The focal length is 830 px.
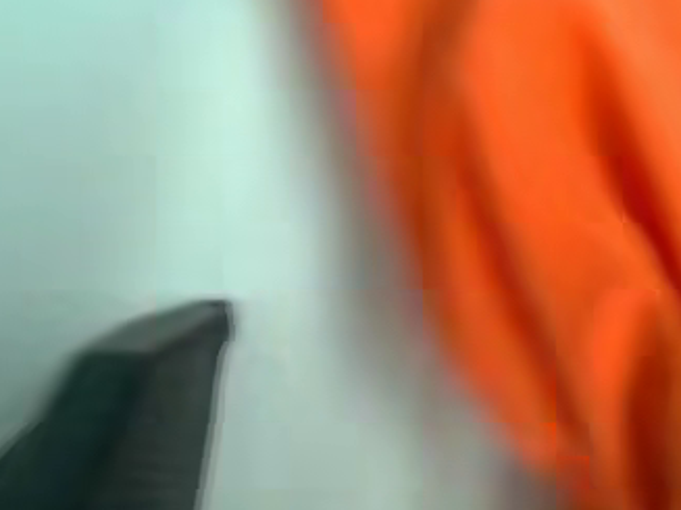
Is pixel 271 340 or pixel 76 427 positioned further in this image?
pixel 271 340

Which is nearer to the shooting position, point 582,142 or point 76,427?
point 76,427

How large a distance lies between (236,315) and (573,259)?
0.04m

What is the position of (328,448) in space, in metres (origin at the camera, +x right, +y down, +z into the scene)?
(-0.001, 0.023, 0.098)

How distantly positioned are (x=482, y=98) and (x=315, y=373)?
0.04 meters

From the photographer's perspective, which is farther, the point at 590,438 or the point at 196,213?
the point at 196,213

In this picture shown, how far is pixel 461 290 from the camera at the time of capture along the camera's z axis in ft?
0.29

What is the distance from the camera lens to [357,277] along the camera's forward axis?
0.11 metres

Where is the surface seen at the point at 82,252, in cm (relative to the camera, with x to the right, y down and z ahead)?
(-3.1, 0.0, 10.2)

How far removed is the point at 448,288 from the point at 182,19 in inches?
2.17

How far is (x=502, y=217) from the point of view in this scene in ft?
0.28

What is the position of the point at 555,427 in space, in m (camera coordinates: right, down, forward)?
(0.022, 0.018, 0.084)

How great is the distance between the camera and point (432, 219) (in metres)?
0.09

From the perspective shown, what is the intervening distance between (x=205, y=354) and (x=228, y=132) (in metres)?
0.04

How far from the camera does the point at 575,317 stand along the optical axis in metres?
0.08

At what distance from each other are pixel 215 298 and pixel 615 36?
0.186 ft

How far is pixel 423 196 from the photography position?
0.302 ft

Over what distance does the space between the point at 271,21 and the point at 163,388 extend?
59 millimetres

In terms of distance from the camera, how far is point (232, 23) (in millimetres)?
115

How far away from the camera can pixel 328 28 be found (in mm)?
111

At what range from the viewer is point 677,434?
3.21 inches
